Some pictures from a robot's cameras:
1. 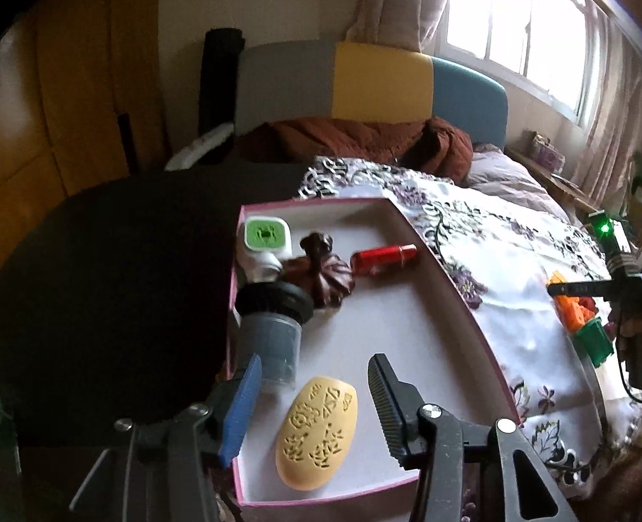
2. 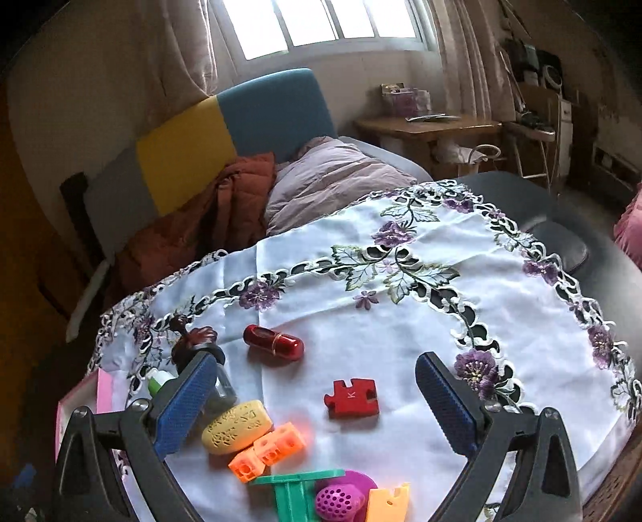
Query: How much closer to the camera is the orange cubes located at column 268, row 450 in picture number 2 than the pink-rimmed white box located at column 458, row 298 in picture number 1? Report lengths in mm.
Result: 48 mm.
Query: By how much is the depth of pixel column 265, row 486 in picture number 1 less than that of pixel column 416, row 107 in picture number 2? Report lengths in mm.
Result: 776 mm.
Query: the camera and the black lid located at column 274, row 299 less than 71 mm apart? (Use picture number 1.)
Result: No.
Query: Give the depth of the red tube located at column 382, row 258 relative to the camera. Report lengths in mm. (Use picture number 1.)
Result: 251 mm.
